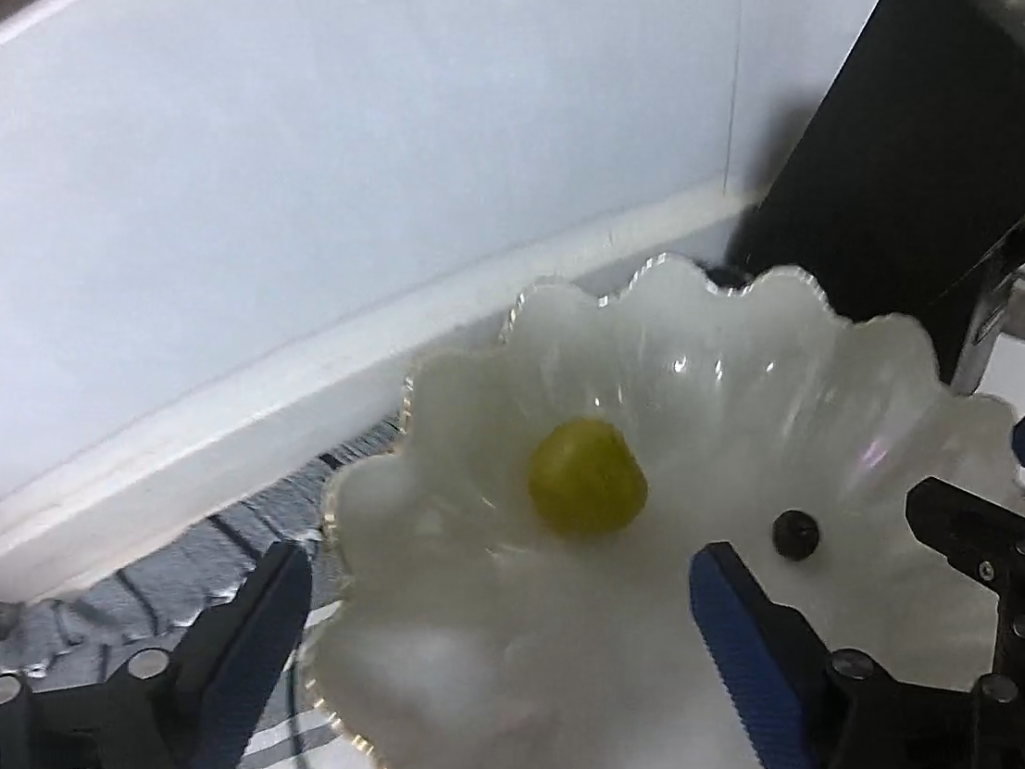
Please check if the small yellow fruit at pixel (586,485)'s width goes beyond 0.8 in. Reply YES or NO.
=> YES
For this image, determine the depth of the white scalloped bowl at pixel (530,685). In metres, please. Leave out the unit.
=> 0.192
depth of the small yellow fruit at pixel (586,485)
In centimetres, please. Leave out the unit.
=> 21.0
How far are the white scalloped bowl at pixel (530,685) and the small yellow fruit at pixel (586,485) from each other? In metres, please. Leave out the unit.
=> 0.079
